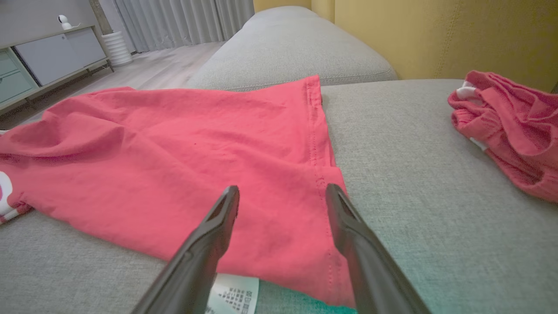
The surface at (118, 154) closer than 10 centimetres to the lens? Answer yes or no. No.
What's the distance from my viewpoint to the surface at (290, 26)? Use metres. 0.910 metres.
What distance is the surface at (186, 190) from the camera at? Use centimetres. 16.1 centimetres.
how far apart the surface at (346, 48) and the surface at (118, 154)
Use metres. 0.595 metres.
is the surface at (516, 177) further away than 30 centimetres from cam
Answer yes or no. No.
